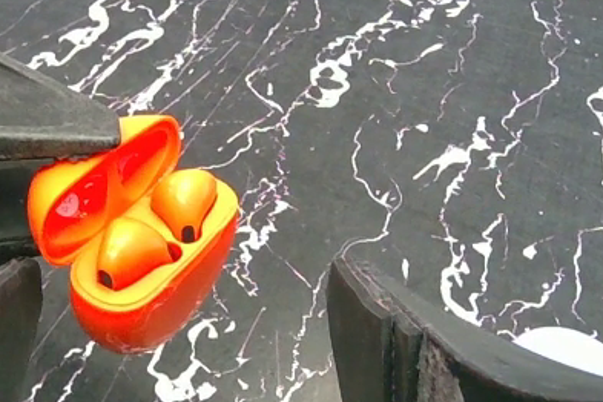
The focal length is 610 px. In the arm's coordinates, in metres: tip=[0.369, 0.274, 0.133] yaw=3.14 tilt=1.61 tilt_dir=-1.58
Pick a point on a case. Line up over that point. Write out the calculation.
Case: pixel (94, 217)
Going straight down, the gripper lands at: (183, 268)
Error right in the picture ≈ -0.018 m
Error up in the picture ≈ 0.000 m
Picture right, in the arm's axes = (cos(yaw), sin(yaw)) = (cos(3.14), sin(3.14)) = (-1.000, 0.002)
Picture up, in the arm's axes = (-sin(yaw), cos(yaw)) = (-0.002, -1.000)
Move = error right × picture right + error up × picture up = -0.018 × (-1.000, 0.002) + 0.000 × (-0.002, -1.000) = (0.018, 0.000) m
New position = tip + move = (0.369, 0.274) + (0.018, 0.000) = (0.387, 0.274) m
Length of the move = √(0.018² + 0.000²) = 0.018 m
Already lined up (within 0.02 m)? 0.018 < 0.02, so yes
